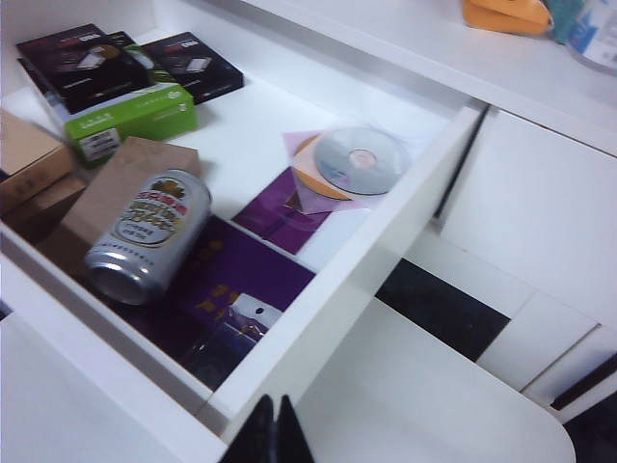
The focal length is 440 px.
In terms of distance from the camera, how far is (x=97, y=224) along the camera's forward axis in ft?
1.349

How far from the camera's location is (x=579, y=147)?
0.381 metres

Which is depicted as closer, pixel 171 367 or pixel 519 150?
pixel 171 367

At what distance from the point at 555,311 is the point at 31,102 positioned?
0.693 metres

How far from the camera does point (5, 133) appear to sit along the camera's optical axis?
430mm

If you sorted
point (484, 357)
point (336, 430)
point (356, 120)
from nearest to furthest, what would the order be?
point (336, 430) → point (356, 120) → point (484, 357)

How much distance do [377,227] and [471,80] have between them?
0.586 ft

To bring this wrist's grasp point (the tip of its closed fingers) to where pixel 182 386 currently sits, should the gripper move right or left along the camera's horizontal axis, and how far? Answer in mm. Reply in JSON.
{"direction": "left", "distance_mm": 65}

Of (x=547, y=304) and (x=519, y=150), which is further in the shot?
(x=547, y=304)

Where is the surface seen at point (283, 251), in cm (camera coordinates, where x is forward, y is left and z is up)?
(44.0, 3.0, -2.1)

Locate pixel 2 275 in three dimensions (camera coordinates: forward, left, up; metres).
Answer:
(0.262, 0.186, -0.027)

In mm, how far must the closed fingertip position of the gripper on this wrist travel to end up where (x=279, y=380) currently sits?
202

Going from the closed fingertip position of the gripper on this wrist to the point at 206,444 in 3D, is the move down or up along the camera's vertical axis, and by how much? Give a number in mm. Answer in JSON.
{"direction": "down", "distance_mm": 67}

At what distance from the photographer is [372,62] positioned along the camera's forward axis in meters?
0.514

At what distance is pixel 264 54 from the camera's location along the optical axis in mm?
603

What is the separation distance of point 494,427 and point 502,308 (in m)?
0.142

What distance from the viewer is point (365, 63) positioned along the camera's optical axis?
0.520 m

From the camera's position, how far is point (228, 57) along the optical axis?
647mm

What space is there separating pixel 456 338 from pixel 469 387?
11.2 cm

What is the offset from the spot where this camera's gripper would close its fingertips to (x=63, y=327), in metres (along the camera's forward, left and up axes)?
(0.149, 0.131, -0.017)

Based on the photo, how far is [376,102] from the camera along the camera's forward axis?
0.544m

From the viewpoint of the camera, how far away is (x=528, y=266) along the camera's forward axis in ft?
1.616

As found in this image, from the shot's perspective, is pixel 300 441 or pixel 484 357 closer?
pixel 300 441

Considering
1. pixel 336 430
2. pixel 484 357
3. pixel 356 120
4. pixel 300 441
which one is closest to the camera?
pixel 300 441

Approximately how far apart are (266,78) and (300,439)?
0.608 m

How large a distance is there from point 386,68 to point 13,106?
468 mm

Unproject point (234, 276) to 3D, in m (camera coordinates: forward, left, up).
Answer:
(0.394, 0.071, -0.042)
